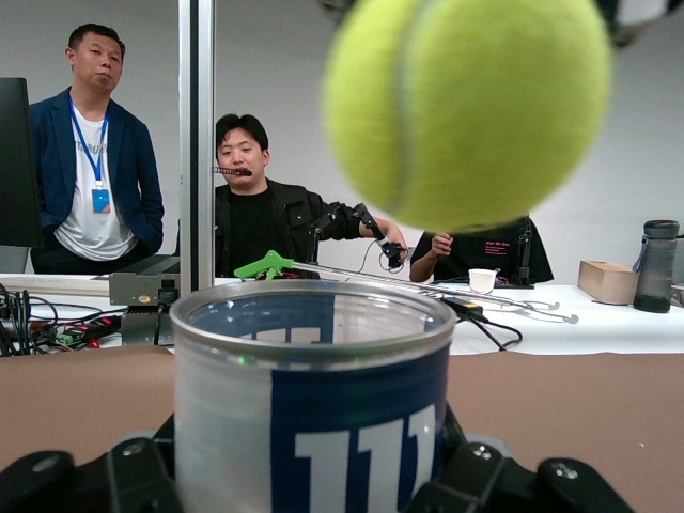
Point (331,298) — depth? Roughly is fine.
I'd estimate 17 cm.
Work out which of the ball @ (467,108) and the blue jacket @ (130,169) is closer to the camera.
That would be the ball.
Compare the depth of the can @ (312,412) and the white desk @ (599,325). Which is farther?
The white desk sits farther back.
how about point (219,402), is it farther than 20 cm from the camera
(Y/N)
N.
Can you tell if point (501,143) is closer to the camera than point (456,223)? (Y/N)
Y.
